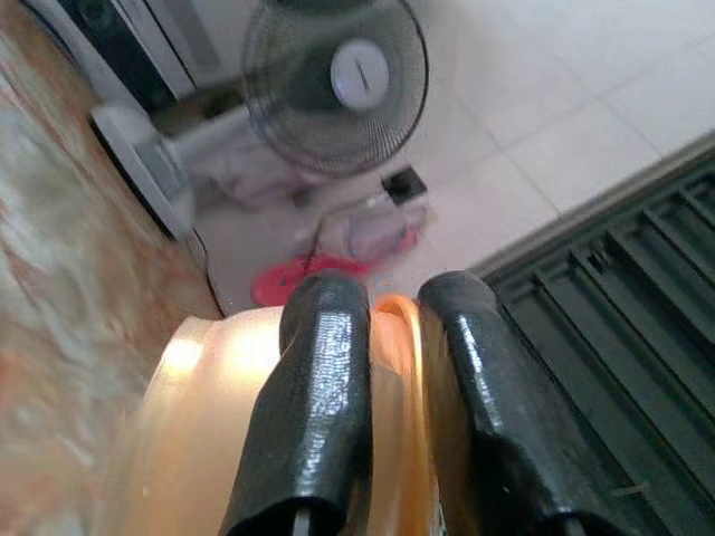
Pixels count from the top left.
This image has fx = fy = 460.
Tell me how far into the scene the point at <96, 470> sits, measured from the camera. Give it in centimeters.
Depth: 27.4 centimeters.
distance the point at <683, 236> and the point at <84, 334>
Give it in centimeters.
Just about 104.3 centimeters.
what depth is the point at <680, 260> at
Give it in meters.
Close to 0.892 meters.
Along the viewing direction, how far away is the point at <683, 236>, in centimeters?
Looks like 91.0 centimeters.
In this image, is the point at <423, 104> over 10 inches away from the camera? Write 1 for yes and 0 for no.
1
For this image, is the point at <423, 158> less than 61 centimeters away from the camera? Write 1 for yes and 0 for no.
0
